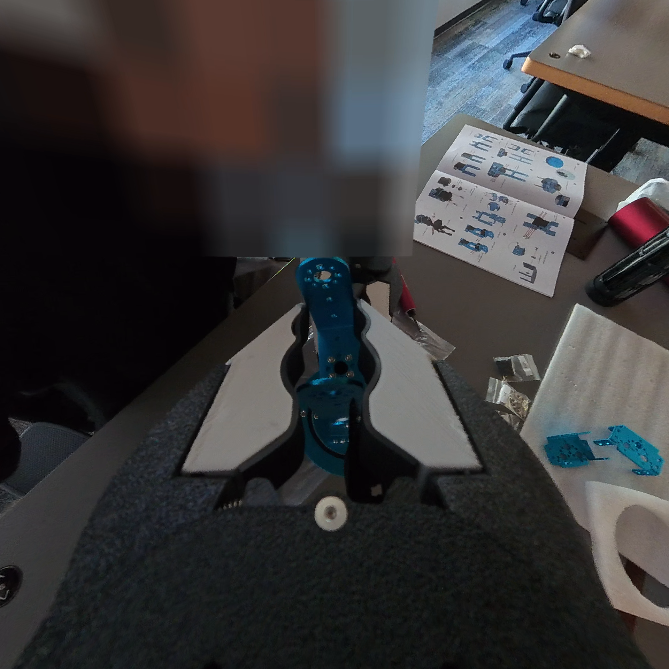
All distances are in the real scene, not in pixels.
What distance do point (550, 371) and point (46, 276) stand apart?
61.0 cm

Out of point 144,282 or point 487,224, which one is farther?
point 487,224

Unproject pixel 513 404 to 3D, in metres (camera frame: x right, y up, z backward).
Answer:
(0.247, -0.096, -0.387)

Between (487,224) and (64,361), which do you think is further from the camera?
(487,224)

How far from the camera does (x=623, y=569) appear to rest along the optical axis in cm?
29.7

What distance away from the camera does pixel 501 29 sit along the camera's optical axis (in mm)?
2777

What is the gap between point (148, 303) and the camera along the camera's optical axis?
353 millimetres

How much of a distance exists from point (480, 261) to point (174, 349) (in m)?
0.527

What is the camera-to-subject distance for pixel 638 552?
0.318 meters

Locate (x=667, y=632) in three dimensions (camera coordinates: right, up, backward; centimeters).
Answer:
(34.5, -31.0, -29.2)

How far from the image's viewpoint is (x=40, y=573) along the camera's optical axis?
0.970 feet

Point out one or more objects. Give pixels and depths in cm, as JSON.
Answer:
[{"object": "manual", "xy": [507, 206], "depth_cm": 55.7}, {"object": "foam sheet", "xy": [597, 380], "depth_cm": 40.5}]

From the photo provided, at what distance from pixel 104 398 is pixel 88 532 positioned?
41.4cm

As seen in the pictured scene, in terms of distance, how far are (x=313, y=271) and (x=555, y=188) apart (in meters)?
0.696

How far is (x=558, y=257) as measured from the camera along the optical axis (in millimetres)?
509

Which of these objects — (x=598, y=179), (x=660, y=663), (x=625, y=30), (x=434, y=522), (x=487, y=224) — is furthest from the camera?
(x=625, y=30)

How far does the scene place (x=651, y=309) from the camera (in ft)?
1.533

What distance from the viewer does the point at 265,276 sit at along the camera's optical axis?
63.4 cm
